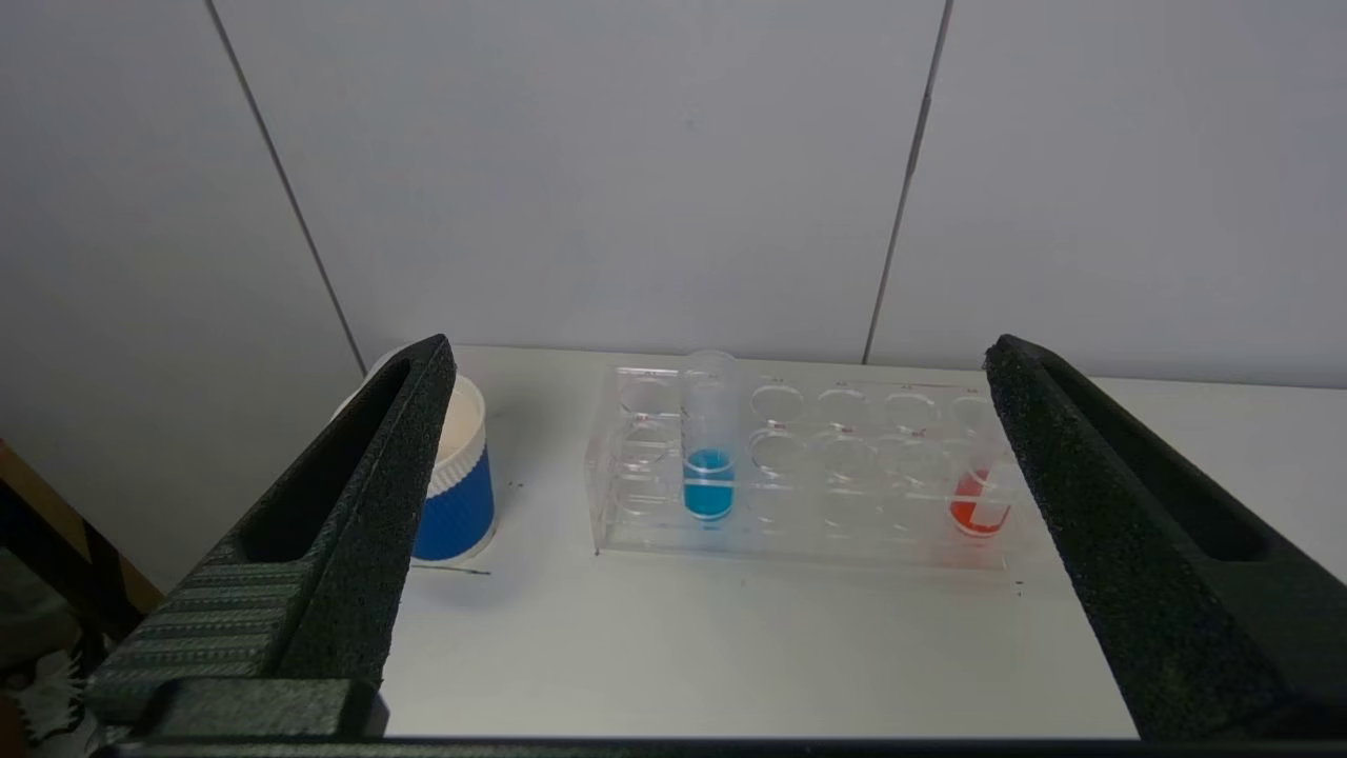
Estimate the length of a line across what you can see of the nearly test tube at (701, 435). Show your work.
Real span ≈ 2.8 cm
Endpoints: (682, 435), (737, 435)
Span in pixels = 737 - 682 = 55 px
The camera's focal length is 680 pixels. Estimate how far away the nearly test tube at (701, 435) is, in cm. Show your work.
Depth = focal length · real span / span in pixels = 680 · 2.8 / 55 = 34.6 cm
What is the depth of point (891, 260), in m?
0.461
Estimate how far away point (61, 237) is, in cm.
51.7
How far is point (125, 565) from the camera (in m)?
0.949
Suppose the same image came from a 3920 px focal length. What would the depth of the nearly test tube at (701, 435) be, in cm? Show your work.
Depth = focal length · real span / span in pixels = 3920 · 2.8 / 55 = 199.6 cm
